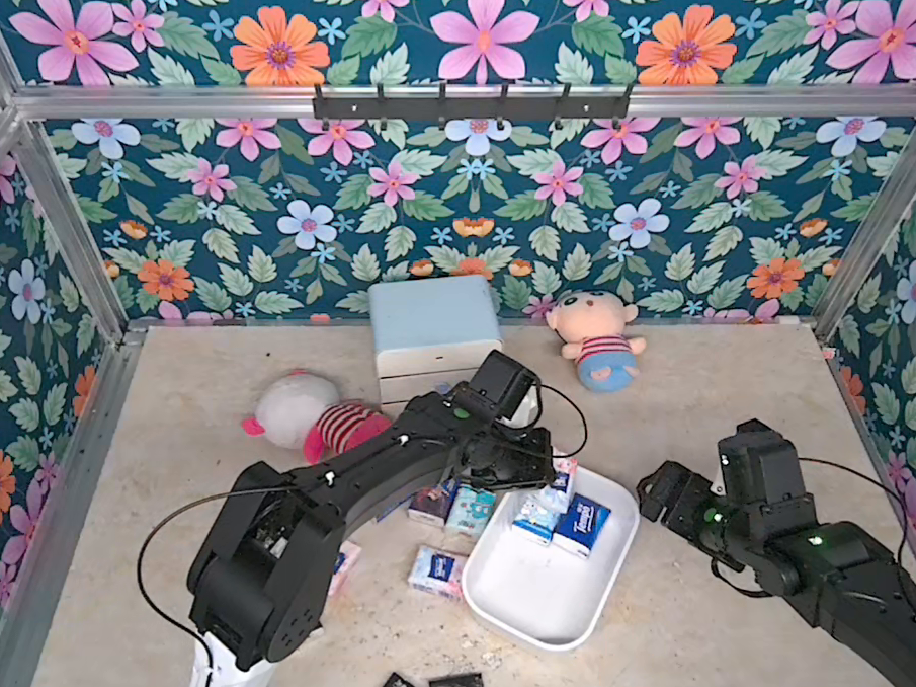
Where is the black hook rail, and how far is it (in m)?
(381, 108), 0.939 m
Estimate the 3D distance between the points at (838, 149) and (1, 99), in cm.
110.6
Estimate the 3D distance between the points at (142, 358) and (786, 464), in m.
0.956
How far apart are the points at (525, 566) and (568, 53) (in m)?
0.651
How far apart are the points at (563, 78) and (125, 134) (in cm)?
58.6
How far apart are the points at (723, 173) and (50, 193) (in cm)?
95.0
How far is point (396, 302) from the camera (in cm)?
103.8
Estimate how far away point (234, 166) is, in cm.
104.0
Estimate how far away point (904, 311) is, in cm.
107.0
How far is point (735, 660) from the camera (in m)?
0.883
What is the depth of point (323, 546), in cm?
53.0
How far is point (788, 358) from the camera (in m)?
1.191
